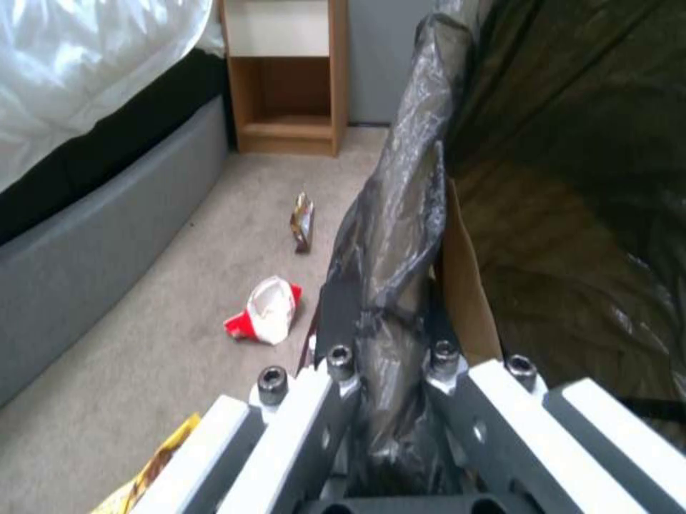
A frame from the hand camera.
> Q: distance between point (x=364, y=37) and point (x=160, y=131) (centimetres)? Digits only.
77.0
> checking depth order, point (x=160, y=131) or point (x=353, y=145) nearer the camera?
point (x=160, y=131)
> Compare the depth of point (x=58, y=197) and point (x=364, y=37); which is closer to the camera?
point (x=58, y=197)
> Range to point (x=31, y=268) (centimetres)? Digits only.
57.0
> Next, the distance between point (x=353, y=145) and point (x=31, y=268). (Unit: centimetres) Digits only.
96.2
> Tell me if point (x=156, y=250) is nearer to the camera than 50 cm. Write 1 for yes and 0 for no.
0
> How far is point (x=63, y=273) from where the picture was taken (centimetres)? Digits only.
62.0
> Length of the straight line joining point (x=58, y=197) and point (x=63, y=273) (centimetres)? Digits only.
10.5
